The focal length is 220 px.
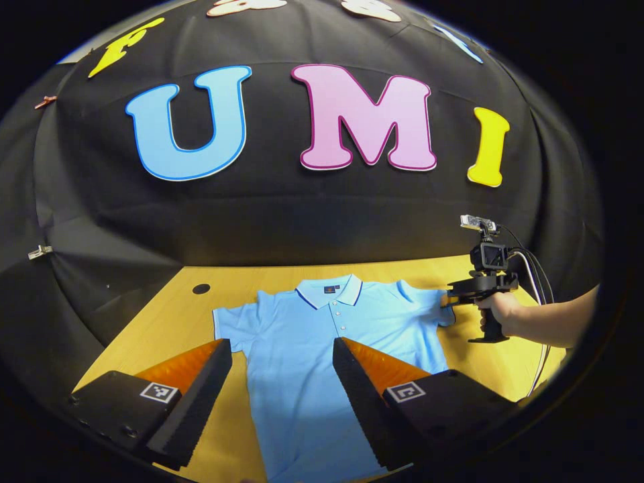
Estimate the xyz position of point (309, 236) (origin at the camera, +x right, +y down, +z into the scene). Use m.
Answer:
(-0.033, -0.015, 0.580)

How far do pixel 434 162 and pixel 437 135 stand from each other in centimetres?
8.6

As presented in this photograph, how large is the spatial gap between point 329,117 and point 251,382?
58.7cm

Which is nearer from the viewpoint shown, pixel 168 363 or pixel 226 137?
pixel 168 363

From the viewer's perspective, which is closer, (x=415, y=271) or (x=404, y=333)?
(x=404, y=333)

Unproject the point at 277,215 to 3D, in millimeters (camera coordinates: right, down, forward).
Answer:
(-108, -74, 523)

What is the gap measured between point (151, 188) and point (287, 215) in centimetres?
37.3

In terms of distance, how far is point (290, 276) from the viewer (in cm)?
61.0

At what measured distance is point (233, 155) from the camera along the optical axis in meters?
0.41

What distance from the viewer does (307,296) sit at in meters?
0.53

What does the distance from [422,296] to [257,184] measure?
50.2 centimetres

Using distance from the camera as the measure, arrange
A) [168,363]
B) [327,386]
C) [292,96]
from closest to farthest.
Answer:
[168,363], [327,386], [292,96]

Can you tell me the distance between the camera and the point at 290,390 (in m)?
0.26

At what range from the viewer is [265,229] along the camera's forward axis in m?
0.55

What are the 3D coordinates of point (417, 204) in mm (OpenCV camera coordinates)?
(261, -111, 540)

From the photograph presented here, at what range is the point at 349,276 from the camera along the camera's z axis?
58.7 centimetres

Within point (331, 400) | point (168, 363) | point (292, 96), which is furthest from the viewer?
point (292, 96)

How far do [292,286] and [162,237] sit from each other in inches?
16.47

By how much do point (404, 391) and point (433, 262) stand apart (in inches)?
26.29

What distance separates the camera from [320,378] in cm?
28.0

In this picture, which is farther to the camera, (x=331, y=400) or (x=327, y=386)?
(x=327, y=386)

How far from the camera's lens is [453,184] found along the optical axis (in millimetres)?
514

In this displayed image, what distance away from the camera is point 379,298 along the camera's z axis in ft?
1.63
